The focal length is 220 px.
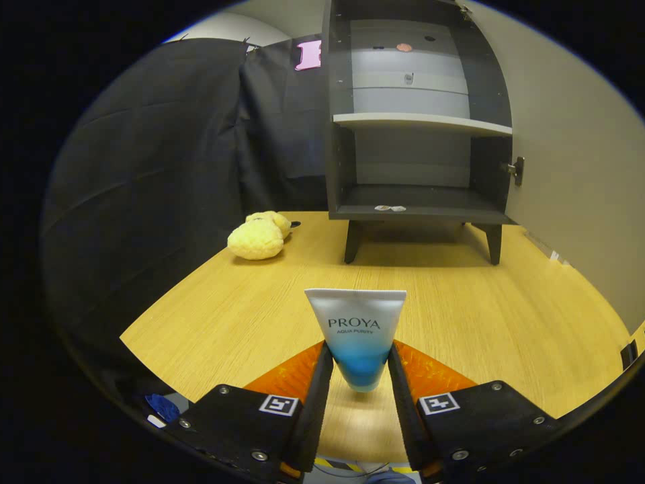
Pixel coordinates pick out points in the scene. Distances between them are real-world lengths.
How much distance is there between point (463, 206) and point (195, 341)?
561 millimetres

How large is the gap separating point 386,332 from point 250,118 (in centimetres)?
111.5

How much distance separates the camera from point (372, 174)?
59.2cm

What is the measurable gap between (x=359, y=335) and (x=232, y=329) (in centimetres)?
27.6

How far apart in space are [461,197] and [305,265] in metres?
0.39

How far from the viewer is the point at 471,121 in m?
0.24

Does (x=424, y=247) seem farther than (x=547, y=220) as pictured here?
Yes

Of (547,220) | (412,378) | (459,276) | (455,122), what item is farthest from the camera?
(459,276)

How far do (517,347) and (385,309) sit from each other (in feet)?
0.87

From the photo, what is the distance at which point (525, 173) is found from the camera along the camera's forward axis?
22.0 cm

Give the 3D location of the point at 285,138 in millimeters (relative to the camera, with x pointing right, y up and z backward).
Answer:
(-181, 518, -869)

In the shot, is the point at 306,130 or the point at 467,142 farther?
the point at 306,130

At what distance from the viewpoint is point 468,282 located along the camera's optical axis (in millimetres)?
326

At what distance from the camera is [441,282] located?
13.45 inches

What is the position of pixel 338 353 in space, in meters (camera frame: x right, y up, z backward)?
(0.007, -0.076, -0.117)

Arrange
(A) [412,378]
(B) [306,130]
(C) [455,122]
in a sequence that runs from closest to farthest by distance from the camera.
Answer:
(A) [412,378], (C) [455,122], (B) [306,130]

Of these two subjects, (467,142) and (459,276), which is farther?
(467,142)

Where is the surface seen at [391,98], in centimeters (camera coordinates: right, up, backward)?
(16.7, 47.1, -47.4)

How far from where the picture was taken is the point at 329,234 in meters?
0.59

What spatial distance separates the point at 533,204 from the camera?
0.21 meters

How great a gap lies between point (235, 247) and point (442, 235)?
50.4 centimetres

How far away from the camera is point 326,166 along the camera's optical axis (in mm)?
357

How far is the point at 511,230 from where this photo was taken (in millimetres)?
478
